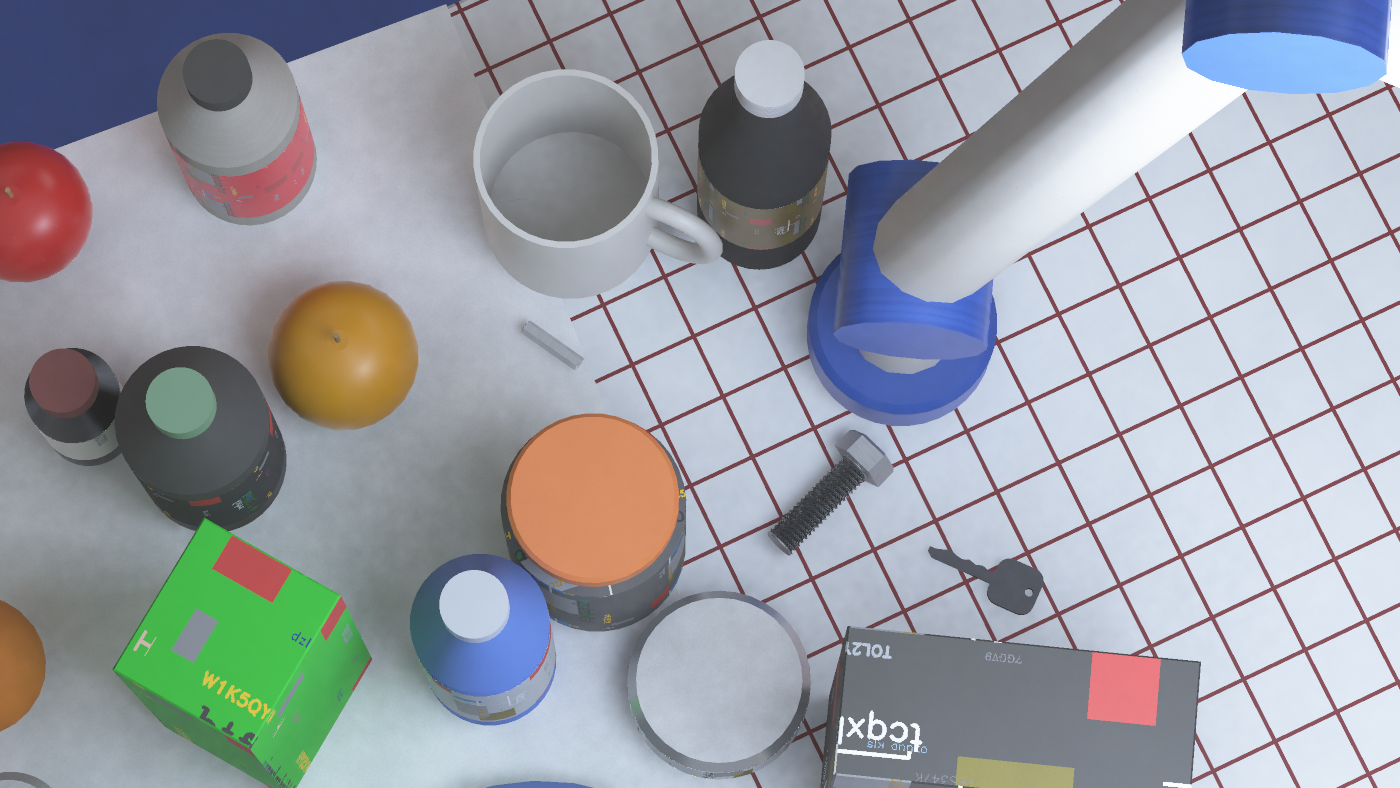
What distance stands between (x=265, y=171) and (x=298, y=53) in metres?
1.016

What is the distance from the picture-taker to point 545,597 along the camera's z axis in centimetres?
189.3

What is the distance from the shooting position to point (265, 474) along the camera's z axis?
191.4 cm

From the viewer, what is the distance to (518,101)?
1924 millimetres

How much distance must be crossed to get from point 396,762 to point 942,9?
452 millimetres

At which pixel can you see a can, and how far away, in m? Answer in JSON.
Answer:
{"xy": [718, 684], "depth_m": 1.915}

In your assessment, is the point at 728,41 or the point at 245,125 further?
the point at 728,41

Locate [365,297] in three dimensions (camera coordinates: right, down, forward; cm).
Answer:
(-15.6, -4.5, 193.1)

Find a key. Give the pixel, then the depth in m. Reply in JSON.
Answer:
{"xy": [1000, 580], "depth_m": 1.960}

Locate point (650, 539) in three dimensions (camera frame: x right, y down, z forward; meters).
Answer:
(-0.022, 0.064, 1.835)

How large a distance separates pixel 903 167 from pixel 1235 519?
27.7 cm

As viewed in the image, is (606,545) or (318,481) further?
(318,481)

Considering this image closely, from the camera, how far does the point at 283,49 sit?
9.575 ft

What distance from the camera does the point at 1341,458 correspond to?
1976 mm

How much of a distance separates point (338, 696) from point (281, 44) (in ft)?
3.564

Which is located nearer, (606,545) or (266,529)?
(606,545)

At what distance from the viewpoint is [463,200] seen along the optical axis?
6.558ft

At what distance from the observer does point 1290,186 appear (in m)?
2.004

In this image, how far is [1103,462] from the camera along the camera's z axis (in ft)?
6.480
